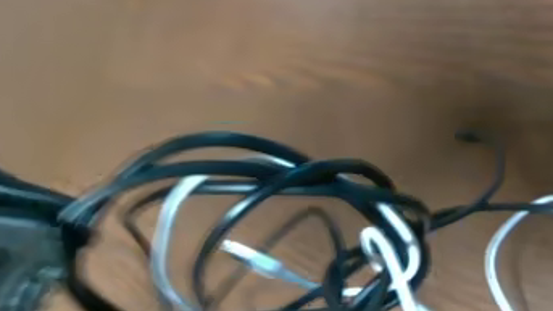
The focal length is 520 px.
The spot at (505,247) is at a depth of 327 millimetres.
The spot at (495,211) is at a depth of 342 millimetres.
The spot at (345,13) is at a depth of 537 millimetres.
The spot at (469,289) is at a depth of 334 millimetres.
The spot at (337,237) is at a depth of 380 millimetres.
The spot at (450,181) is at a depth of 376 millimetres.
